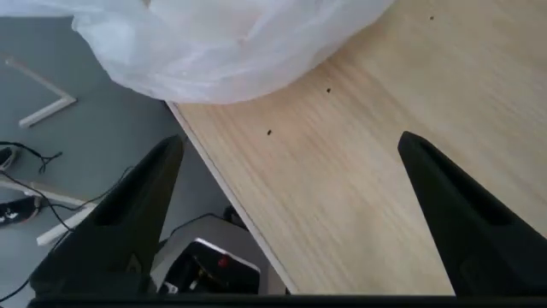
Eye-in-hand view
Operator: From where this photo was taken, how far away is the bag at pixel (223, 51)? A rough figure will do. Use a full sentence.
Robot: Along the camera's viewing axis, the bag at pixel (223, 51) is 173 millimetres out.
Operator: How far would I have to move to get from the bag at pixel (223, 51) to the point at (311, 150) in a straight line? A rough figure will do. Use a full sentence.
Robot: In the real scene, the bag at pixel (223, 51) and the point at (311, 150) are separated by 87 millimetres, point to point.
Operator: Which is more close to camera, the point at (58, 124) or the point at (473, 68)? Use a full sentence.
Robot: In the comparison between the point at (58, 124) and the point at (473, 68), the closer to the camera is the point at (473, 68).
